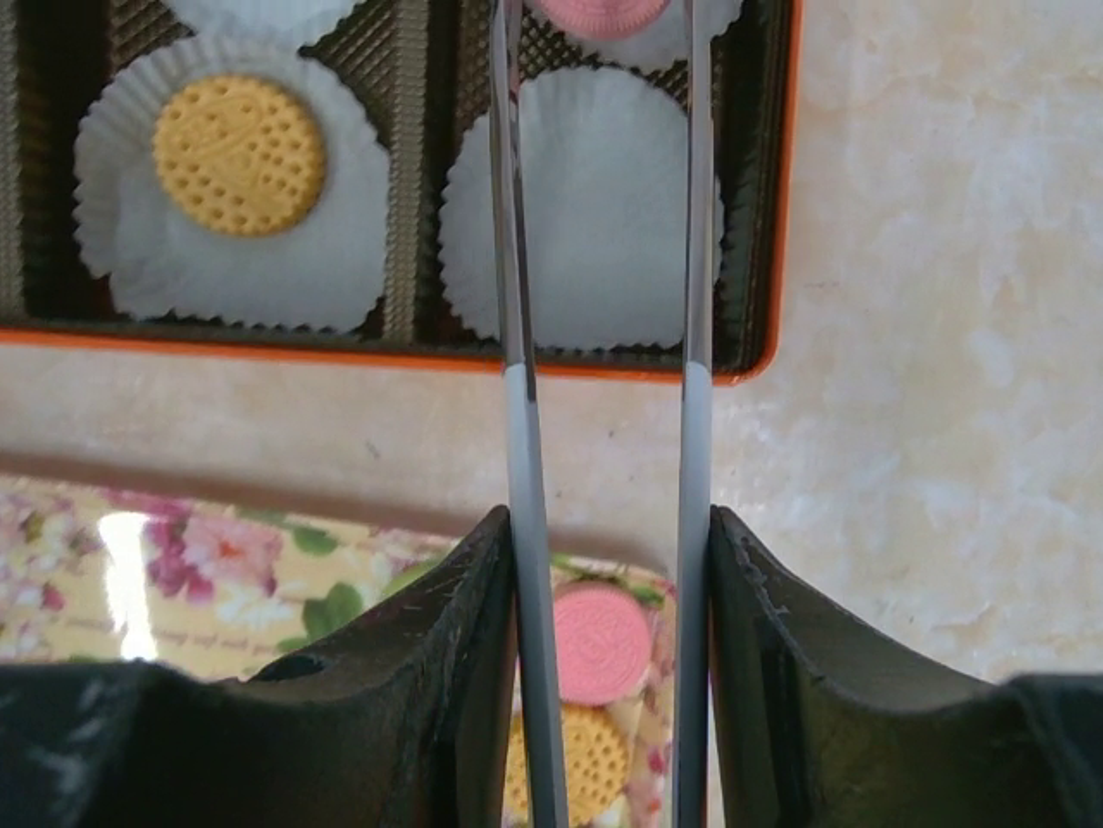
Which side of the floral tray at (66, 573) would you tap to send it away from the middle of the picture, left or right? right
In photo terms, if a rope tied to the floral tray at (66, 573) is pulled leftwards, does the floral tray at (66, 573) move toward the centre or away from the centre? away from the centre
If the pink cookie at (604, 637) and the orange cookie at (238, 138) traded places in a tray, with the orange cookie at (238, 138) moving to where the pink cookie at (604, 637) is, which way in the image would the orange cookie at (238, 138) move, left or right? right
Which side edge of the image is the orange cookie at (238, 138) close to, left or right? left
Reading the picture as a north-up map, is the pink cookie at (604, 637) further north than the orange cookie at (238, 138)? no
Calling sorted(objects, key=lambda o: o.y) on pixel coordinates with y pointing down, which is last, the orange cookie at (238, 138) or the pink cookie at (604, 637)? the pink cookie
